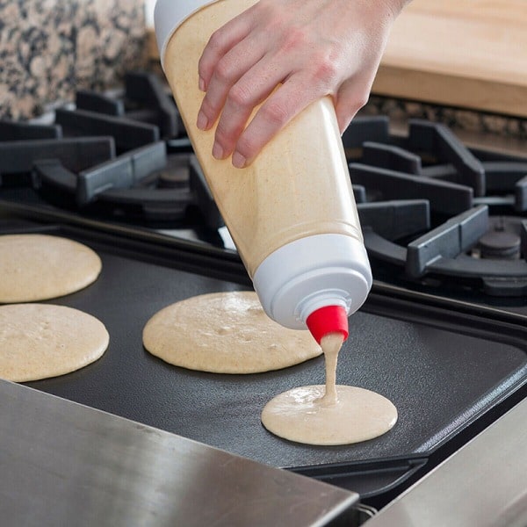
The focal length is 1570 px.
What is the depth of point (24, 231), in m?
1.335
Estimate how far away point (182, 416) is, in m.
1.038
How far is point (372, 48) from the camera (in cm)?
108.4
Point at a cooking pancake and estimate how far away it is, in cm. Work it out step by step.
Pixel: (226, 335)
Edge pixels: (145, 327), (319, 346)
Span in the image = sqrt((319 - 145)**2 + (346 - 327)**2) = 175 px
Actual span ~ 12.6 cm
Depth = focal length * actual span / span in the image = 1570 * 12.6 / 175 = 113.0 cm
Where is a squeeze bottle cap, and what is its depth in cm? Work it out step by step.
Pixel: (328, 321)
Edge pixels: (307, 326), (347, 318)
Span in the image = sqrt((347 - 307)**2 + (326 - 318)**2) = 41 px
Actual span ~ 2.5 cm
Depth = focal length * actual span / span in the image = 1570 * 2.5 / 41 = 95.7 cm
